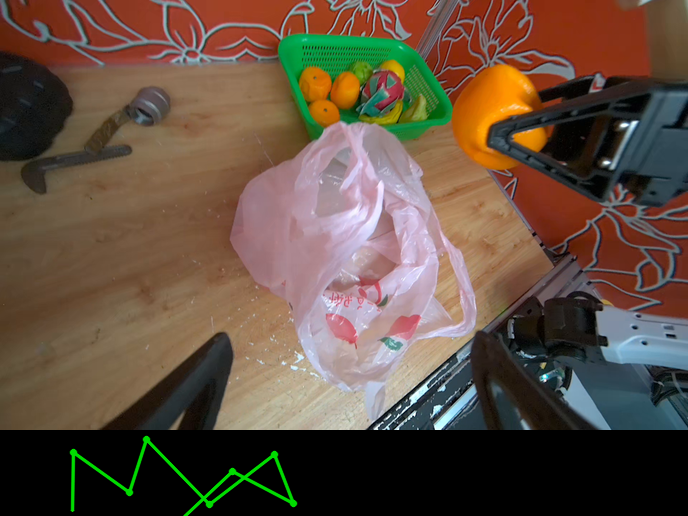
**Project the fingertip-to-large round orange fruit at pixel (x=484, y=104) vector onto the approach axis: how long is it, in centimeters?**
12.7 centimetres forward.

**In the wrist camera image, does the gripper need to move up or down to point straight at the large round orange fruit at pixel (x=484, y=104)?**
I'd say up.

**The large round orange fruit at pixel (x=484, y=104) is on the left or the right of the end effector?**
It's right for the large round orange fruit at pixel (x=484, y=104).

